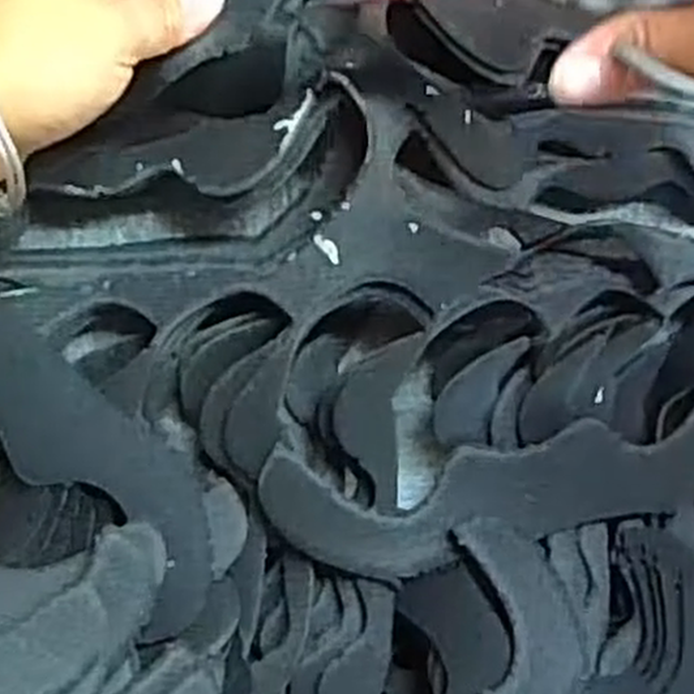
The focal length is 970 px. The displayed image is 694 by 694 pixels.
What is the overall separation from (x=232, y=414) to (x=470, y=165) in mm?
146

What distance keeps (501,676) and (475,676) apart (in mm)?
10

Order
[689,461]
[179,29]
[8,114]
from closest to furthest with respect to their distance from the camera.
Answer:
[8,114] → [179,29] → [689,461]

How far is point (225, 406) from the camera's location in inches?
15.95

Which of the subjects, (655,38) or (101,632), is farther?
(101,632)

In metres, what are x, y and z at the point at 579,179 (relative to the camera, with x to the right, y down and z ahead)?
(0.107, -0.076, 0.452)

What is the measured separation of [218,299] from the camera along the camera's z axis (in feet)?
1.326

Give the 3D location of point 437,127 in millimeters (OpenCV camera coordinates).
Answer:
(38, -90, 412)

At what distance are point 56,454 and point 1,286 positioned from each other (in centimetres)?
7.5

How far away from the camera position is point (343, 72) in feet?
1.303

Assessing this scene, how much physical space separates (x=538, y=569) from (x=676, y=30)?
21.1 cm

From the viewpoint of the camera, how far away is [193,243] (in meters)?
0.448

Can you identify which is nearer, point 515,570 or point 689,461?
point 515,570

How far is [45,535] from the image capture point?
1.257 feet

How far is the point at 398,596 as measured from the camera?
1.311 ft

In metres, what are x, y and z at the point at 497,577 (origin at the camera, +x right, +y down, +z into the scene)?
(0.062, 0.094, 0.387)

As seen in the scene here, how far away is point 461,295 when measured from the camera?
39.2 centimetres

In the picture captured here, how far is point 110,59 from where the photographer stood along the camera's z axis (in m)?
0.348

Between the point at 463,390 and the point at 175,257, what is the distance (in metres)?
0.139

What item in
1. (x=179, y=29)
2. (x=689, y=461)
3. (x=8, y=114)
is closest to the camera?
(x=8, y=114)

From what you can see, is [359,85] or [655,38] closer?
[655,38]

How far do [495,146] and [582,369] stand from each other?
10.4cm

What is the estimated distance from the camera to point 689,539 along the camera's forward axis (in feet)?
1.399
